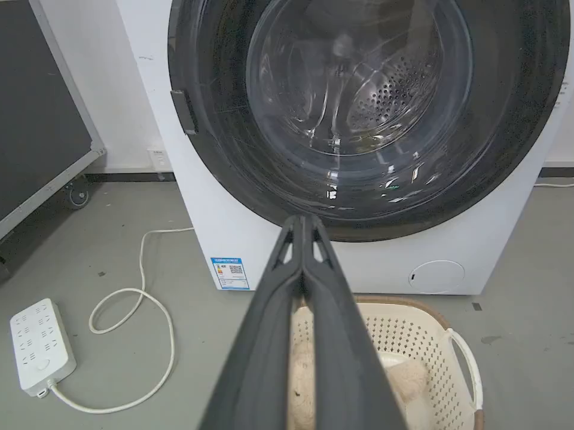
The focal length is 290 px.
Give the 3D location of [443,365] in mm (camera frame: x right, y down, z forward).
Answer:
(254, 245, 455)

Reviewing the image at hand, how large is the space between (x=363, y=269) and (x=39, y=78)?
3.628ft

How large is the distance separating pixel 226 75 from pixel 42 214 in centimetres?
116.3

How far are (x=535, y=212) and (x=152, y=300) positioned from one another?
114.0 cm

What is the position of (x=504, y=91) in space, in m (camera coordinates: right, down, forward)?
(0.270, -0.154, 0.334)

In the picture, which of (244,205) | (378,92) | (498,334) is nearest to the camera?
(378,92)

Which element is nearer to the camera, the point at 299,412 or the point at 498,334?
the point at 299,412

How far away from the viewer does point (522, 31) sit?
29.6cm

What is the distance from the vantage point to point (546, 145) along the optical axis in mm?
400

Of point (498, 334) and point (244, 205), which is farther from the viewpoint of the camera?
point (498, 334)

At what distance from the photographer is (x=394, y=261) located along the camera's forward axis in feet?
1.94

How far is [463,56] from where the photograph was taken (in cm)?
36.5

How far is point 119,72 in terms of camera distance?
1.00 metres

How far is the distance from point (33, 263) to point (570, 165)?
5.988 feet

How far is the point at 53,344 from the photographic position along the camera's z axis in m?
0.67

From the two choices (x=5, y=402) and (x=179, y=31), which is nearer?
(x=179, y=31)

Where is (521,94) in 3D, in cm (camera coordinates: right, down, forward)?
(28.8, -15.0, 32.8)

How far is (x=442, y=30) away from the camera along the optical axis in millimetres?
358

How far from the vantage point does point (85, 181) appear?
117.3cm

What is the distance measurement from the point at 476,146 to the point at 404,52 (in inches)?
6.55

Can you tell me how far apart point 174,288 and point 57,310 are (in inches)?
11.70

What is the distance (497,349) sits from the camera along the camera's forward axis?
1.835 ft

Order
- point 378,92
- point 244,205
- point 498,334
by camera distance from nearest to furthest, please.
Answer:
point 378,92 < point 244,205 < point 498,334
